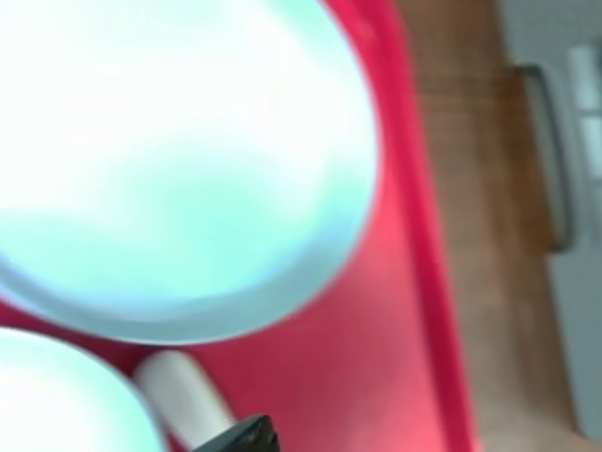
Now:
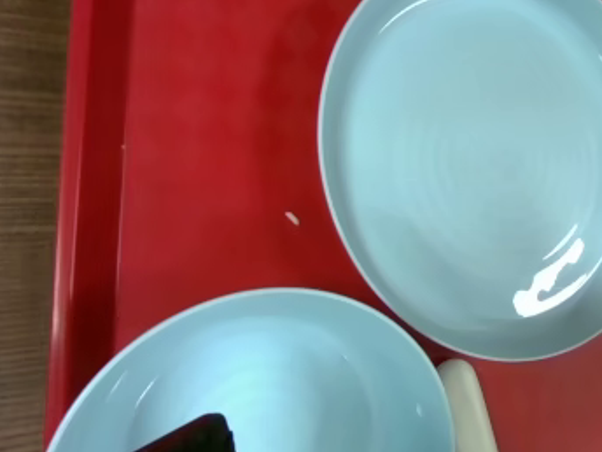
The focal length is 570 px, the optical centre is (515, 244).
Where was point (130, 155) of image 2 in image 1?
out of view
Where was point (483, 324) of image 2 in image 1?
[194, 306]
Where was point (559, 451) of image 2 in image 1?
[313, 409]
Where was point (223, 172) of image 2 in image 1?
out of view
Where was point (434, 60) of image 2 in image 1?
[41, 17]
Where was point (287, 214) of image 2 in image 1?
out of view
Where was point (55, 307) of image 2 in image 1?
out of view
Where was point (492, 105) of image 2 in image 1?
[141, 65]
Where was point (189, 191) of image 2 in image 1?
out of view
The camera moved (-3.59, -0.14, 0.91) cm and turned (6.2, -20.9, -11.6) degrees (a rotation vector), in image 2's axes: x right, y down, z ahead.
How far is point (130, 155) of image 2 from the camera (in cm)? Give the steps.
In image 1: out of view, so can't triangulate
Depth ≈ 19.6 cm
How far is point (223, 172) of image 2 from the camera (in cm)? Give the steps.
In image 1: out of view, so can't triangulate
Depth ≈ 21.2 cm
